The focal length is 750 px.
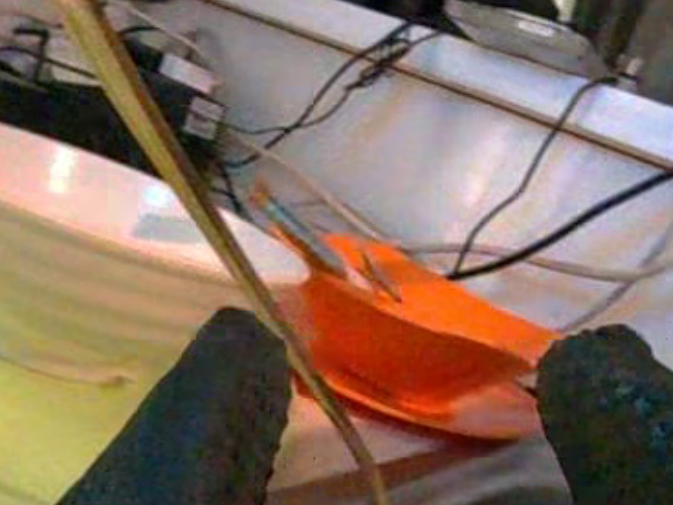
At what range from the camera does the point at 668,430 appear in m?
0.071

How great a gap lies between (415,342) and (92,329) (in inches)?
7.16

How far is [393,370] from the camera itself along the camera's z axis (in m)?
0.396

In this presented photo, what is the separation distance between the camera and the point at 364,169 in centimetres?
68.4

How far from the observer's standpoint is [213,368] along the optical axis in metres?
0.084

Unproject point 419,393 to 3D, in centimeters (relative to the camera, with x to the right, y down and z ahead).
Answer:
(4.7, 7.9, 40.9)

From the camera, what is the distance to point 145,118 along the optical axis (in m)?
0.112

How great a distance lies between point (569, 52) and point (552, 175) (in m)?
0.094

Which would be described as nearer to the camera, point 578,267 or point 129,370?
point 129,370

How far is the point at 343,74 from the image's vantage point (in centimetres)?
70.7

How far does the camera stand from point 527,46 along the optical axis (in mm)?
568

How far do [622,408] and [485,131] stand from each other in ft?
1.844

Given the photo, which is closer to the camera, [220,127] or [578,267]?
[578,267]

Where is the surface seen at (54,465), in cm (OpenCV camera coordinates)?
(-8.2, 6.2, 21.5)

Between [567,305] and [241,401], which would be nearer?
[241,401]

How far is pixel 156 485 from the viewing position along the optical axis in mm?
65

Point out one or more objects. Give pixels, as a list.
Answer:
- thin metal utensil (319, 386)

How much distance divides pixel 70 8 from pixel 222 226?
0.155ft
